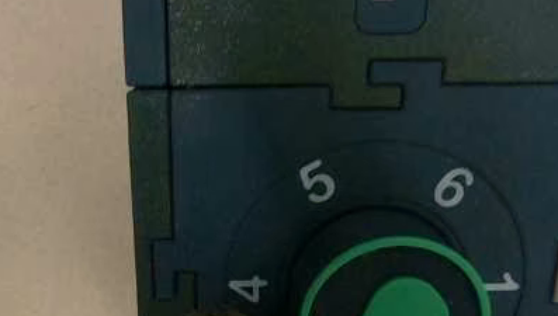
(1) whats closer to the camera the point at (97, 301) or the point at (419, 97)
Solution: The point at (419, 97).
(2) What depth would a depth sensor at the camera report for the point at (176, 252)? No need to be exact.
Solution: ~147 mm.
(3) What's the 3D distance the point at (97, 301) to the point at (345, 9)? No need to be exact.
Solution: ~165 mm.
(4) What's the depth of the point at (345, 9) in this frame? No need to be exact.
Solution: ~139 mm.
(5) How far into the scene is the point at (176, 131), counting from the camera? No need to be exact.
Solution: ~141 mm.
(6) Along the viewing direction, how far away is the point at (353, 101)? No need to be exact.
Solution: ~143 mm.
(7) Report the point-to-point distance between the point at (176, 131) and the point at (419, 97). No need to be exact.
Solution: ~56 mm.
